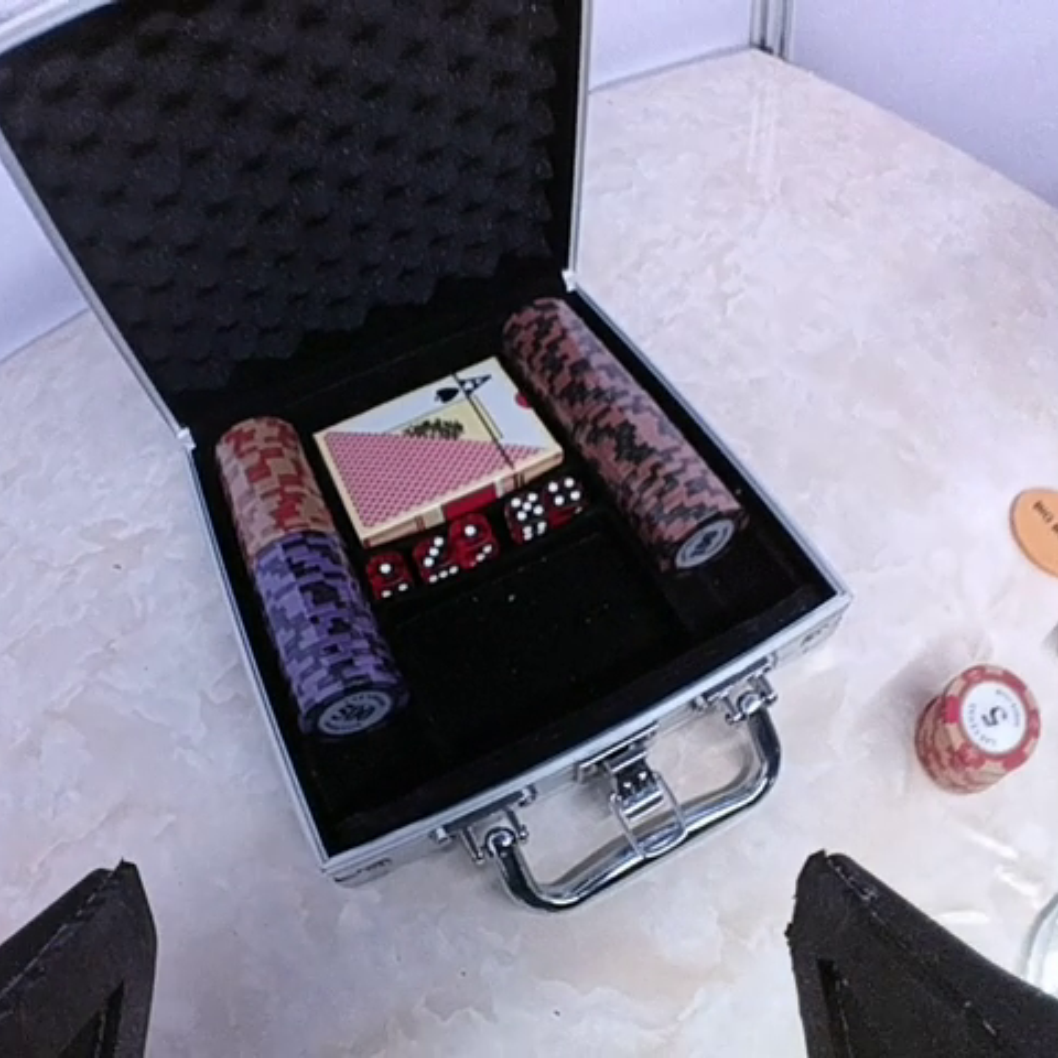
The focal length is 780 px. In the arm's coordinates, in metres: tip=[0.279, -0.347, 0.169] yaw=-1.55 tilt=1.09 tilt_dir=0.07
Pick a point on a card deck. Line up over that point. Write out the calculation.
Card deck: pixel (430, 452)
Spot straight below the gripper: (524, 978)
Gap right in the picture: about -0.026 m
Gap up in the picture: about 0.204 m
Picture right, in the arm's axes = (cos(yaw), sin(yaw)) = (cos(-1.55), sin(-1.55)) = (0.021, -1.000)
Picture up, in the arm's axes = (-sin(yaw), cos(yaw)) = (1.000, 0.021)
Move = gap right * picture right + gap up * picture up = -0.026 * (0.021, -1.000) + 0.204 * (1.000, 0.021) = (0.203, 0.030) m
Target = tip + move = (0.279, -0.347) + (0.203, 0.030) = (0.482, -0.317) m
Distance to move = sqrt(0.203^2 + 0.030^2) = 0.205 m
Lined up to begin with (within 0.02 m)? 0.205 >= 0.02, so no
